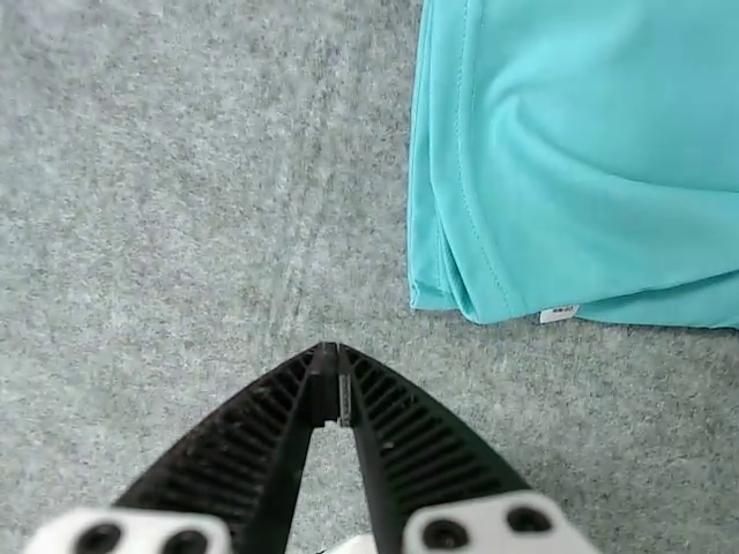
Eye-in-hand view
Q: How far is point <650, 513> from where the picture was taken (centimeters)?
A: ~23.1 centimetres
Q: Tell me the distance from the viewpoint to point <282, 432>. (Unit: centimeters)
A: ~10.0 centimetres
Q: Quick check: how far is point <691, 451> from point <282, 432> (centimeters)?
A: ~20.6 centimetres
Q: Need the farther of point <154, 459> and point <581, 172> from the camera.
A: Point <154, 459>
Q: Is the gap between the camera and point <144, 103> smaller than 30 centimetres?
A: Yes
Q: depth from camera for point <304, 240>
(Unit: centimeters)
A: ~22.6 centimetres
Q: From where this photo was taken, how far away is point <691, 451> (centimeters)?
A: ~22.5 centimetres
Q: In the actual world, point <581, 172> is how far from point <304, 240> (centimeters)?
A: ~11.6 centimetres
